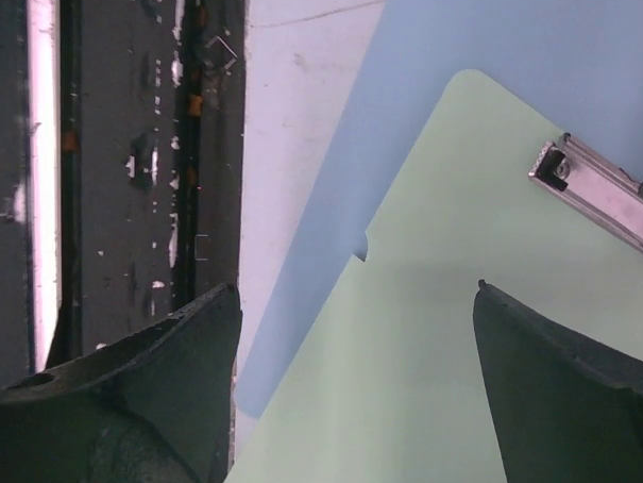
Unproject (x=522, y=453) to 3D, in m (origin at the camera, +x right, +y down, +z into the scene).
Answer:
(0.046, 0.049, 0.101)

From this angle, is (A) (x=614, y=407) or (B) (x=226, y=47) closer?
(A) (x=614, y=407)

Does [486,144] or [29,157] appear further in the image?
[486,144]

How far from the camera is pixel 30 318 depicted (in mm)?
210

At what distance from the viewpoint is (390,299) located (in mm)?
229

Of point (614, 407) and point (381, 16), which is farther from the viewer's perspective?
point (381, 16)

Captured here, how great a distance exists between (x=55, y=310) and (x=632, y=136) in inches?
11.64

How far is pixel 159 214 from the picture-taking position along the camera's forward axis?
21.2cm

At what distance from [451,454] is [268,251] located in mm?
150

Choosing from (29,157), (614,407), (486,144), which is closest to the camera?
(614,407)

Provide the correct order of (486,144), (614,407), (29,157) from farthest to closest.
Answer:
(486,144)
(29,157)
(614,407)

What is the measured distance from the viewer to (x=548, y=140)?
224 millimetres

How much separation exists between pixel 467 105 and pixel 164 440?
0.633 feet

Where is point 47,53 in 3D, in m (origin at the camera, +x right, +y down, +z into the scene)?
(-0.112, -0.077, 0.197)

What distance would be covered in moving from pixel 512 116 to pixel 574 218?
2.54 inches

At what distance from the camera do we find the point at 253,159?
0.704 feet

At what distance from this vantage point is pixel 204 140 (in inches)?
8.43

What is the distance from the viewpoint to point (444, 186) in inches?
8.78

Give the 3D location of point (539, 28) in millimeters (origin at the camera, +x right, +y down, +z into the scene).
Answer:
(107, -105, 215)

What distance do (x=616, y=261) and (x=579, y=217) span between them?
0.115 feet

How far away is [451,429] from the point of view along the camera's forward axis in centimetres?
24.4

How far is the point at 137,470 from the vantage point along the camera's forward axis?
0.271ft

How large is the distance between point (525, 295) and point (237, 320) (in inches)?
6.37
